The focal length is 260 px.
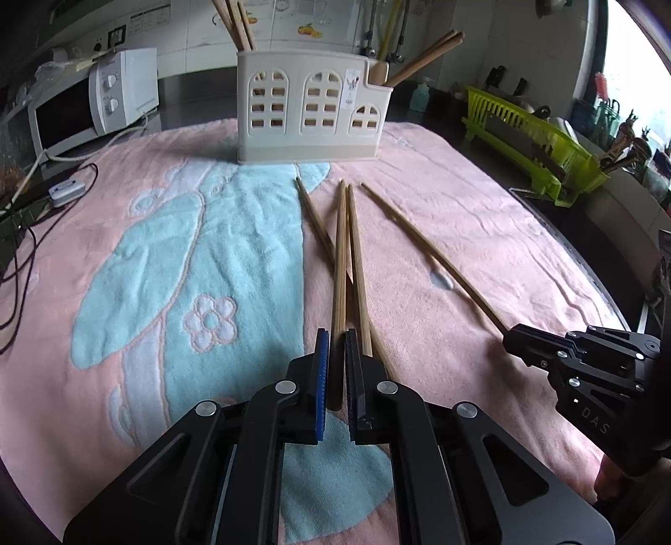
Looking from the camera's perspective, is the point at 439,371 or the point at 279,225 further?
the point at 279,225

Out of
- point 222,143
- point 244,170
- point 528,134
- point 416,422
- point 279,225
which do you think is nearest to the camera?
point 416,422

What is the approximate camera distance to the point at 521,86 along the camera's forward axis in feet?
2.011

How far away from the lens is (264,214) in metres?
0.221

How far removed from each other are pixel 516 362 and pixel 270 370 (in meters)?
0.170

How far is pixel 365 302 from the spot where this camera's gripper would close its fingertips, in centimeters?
3.8

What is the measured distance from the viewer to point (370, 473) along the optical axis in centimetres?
9.9

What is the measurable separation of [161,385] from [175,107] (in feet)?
3.118

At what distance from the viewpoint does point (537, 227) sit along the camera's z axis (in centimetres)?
30.5

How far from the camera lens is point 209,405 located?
0.217 feet

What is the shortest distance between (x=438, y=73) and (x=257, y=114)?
98.7cm

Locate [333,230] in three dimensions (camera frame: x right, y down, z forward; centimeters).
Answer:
(-0.4, -3.4, 21.7)

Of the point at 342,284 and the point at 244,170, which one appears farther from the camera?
the point at 244,170

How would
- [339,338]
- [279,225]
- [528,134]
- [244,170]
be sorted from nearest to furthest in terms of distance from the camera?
1. [339,338]
2. [279,225]
3. [244,170]
4. [528,134]

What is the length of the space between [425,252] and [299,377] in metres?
0.166

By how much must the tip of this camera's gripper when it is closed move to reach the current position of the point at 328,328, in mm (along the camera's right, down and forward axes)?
(-5, 0, 23)

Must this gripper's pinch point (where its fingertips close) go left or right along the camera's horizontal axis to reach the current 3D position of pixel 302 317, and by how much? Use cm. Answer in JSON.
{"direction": "left", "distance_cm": 2.2}

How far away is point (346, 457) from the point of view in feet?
0.342

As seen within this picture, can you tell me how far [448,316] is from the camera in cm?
17.2

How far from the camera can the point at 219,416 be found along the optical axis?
6.3 cm

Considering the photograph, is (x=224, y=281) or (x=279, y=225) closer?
(x=224, y=281)

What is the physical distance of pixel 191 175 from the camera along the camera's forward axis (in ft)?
0.845

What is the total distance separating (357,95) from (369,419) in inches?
12.59

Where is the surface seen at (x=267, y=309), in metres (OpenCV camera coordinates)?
(-0.044, 0.024, 0.157)

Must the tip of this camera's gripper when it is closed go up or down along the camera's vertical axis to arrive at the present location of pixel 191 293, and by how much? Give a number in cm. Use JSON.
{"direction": "up", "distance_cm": 2.0}

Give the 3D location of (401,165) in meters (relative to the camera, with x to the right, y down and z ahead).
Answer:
(0.089, -0.150, 0.339)

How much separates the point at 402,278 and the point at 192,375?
0.158m
